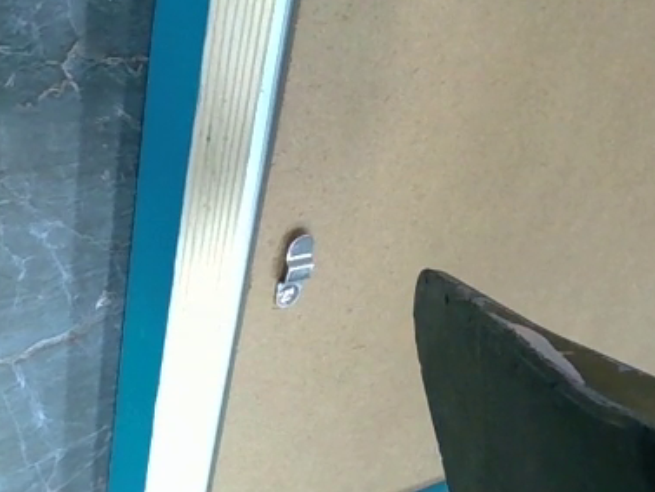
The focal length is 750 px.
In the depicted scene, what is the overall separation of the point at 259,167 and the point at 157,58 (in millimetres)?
36

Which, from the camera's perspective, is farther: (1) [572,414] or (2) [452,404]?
(2) [452,404]

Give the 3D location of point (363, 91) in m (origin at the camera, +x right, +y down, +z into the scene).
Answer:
(0.008, -0.036, 0.179)

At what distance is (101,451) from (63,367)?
37 mm

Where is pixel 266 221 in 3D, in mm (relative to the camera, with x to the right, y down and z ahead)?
(-15, -6, 182)

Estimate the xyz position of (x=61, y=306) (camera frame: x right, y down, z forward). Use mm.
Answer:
(-62, 14, 169)

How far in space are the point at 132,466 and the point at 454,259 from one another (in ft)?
0.37

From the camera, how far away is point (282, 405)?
8.88 inches

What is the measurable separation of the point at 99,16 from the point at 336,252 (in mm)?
92

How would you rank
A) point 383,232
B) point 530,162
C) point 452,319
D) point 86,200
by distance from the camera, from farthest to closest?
point 530,162 > point 383,232 > point 86,200 > point 452,319

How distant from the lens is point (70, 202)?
156 mm

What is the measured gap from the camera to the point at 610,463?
3.34 inches

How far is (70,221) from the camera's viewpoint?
158mm

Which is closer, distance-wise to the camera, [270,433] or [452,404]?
[452,404]

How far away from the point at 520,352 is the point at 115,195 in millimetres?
94

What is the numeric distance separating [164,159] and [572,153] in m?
0.14

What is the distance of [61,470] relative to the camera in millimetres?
198

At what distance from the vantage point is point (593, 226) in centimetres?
27.6

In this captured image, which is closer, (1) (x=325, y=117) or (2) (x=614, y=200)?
(1) (x=325, y=117)

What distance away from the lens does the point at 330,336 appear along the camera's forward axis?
0.726 feet

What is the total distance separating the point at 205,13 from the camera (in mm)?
141

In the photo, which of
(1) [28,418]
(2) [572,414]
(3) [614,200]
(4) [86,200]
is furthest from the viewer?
(3) [614,200]

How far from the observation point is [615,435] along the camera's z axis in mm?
84
